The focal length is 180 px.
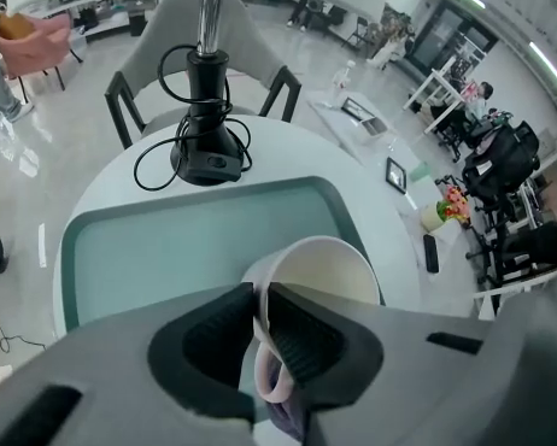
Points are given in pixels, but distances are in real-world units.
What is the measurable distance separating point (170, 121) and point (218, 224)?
496 mm

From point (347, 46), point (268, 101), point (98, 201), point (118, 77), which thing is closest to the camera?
point (98, 201)

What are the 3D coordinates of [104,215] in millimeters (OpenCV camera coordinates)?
(-186, -2, 147)

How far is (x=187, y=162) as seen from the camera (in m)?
0.166

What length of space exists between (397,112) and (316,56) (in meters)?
1.431

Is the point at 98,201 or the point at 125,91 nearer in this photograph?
the point at 98,201

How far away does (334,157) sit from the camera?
0.284m

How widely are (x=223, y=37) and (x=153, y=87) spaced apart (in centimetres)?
114.9

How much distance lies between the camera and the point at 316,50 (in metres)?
2.111

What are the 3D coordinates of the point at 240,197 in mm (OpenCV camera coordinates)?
(-44, -30, 209)

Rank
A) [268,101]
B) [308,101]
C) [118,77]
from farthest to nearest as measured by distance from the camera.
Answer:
[308,101]
[268,101]
[118,77]

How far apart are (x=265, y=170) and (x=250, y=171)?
0.071 feet

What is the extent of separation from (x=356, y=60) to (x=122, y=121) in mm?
3912

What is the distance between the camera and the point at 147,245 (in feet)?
0.526

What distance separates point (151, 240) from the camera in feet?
0.533

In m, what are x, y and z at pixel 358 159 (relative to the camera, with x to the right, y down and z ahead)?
(0.321, -0.241, 0.669)

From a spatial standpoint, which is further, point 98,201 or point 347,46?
point 347,46

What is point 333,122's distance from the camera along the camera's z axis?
0.708 metres

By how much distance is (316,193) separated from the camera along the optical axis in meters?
0.245

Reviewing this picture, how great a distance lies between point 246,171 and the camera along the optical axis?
0.220 m

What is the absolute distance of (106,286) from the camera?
13.4 centimetres

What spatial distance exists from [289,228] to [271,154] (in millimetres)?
108

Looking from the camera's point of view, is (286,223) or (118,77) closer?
(286,223)
